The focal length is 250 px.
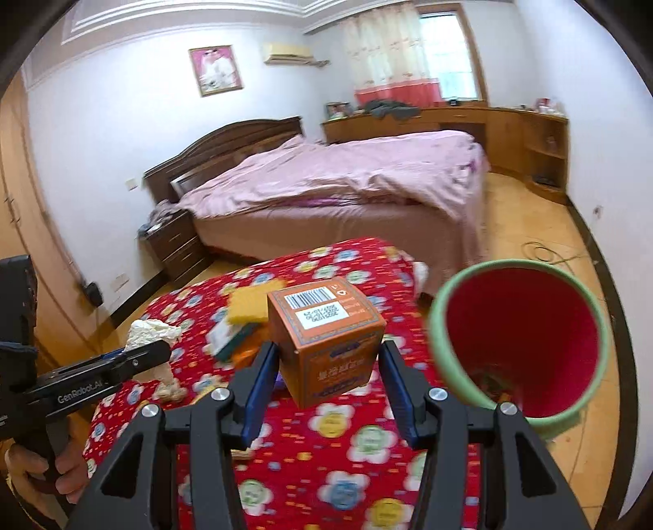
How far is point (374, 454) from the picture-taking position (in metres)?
0.177

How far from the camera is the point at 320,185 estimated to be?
1.070m

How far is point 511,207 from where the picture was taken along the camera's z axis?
61.46 inches

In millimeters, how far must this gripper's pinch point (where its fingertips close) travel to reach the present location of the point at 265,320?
174

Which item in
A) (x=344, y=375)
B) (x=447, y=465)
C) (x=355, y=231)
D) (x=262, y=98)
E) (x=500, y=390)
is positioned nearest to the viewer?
(x=447, y=465)

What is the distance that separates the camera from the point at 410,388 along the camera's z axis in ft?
0.258

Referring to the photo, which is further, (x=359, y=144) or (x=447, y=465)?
(x=359, y=144)

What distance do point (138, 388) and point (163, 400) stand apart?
8.5 centimetres

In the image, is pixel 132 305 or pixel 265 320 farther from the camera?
pixel 132 305

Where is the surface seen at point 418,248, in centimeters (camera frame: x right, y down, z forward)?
(32.1, -12.3, 83.9)

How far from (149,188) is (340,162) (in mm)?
1640

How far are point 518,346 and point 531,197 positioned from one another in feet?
7.202

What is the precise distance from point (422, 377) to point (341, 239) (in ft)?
3.174

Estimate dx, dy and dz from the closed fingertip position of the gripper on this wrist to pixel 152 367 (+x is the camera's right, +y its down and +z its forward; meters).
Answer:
(-0.132, 0.027, 0.017)

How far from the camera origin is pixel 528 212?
144.8 centimetres

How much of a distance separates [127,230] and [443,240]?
224.5 centimetres

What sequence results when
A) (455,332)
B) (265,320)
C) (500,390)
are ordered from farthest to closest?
1. (500,390)
2. (455,332)
3. (265,320)

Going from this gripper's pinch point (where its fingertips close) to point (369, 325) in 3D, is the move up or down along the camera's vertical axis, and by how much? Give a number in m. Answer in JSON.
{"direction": "up", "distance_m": 0.019}

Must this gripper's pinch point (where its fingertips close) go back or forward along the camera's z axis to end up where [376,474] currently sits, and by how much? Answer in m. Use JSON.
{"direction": "forward", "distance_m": 0.032}

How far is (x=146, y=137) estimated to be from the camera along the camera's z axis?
1.477m

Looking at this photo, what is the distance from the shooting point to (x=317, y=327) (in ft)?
0.335

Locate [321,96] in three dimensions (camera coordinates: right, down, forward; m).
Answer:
(-0.094, -2.845, 3.041)

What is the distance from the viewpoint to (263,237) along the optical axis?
1.325 metres

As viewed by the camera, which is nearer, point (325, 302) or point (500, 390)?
point (325, 302)

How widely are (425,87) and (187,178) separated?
9.802 ft

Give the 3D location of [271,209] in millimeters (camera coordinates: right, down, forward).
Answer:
(-288, -377, 1223)

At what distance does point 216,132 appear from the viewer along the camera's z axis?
1.985m
